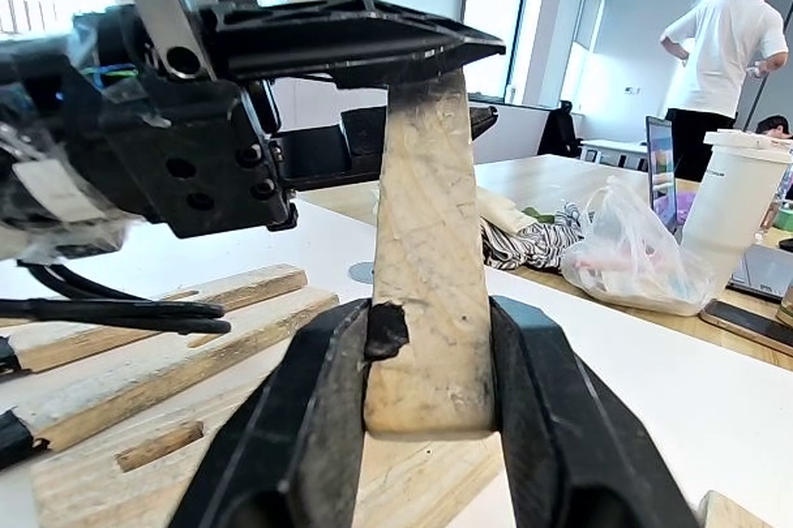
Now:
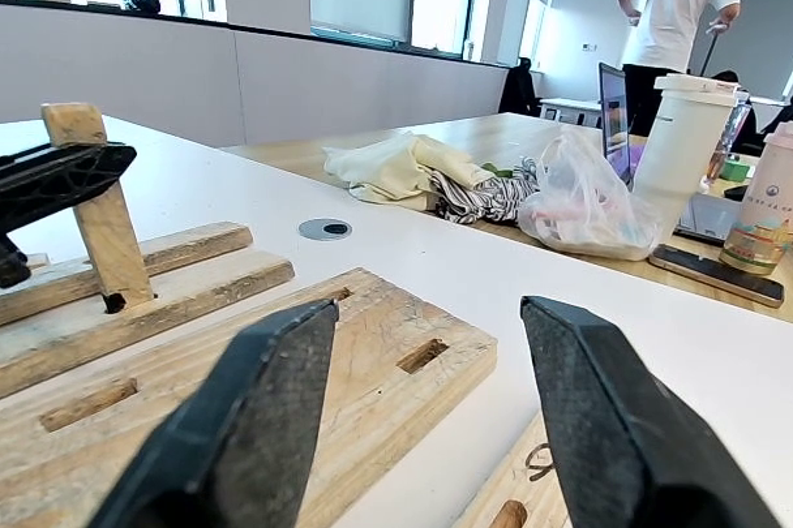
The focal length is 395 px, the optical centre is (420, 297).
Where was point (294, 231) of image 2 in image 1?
[344, 274]
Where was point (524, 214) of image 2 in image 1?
[568, 262]
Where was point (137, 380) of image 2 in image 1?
[203, 423]
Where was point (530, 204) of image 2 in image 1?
[573, 252]
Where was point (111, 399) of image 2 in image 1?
[180, 441]
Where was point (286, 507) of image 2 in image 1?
on the gripper
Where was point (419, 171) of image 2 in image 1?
hidden
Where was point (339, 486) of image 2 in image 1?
out of view
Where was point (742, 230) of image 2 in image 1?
out of view
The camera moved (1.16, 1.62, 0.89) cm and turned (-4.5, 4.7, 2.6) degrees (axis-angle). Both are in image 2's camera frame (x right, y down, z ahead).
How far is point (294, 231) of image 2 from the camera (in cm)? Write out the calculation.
In image 1: (344, 274)
Lens distortion: small
Without the rotation = (344, 274) rotated by (4.5, -4.7, -2.6) degrees = (307, 246)
Shift in y = 246 - 231 = 15 px
Pixels from centre = 246 - 297 = -51 px
Depth = (focal length * move down - pixels from centre * move ahead) / shift = (395 * 1.62 - (-51) * 0.89) / 15 = (639.9 - (-45.39)) / 15 = 685.29 / 15 = 45.7 cm
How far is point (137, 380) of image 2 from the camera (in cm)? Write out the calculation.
In image 1: (203, 423)
Lens distortion: small
Without the rotation = (203, 423) rotated by (4.5, -4.7, -2.6) degrees = (170, 405)
Shift in x = 170 - 137 = 33 px
Pixels from centre = 170 - 420 = -250 px
Depth = (focal length * move right - pixels from centre * move ahead) / shift = (395 * 1.16 - (-250) * 0.89) / 33 = (458.2 - (-222.5)) / 33 = 680.7 / 33 = 20.6 cm
